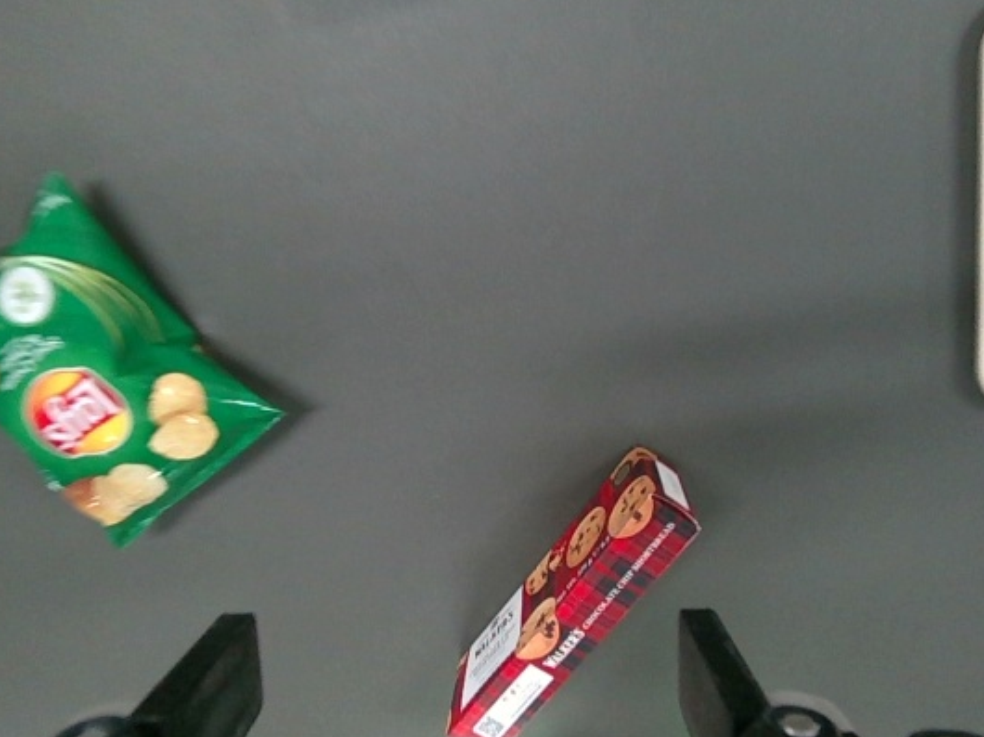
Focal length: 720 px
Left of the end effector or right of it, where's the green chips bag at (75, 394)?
left
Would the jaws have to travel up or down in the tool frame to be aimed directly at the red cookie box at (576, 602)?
down
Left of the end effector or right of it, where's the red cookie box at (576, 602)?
right
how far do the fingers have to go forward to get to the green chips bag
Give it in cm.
28.6 centimeters
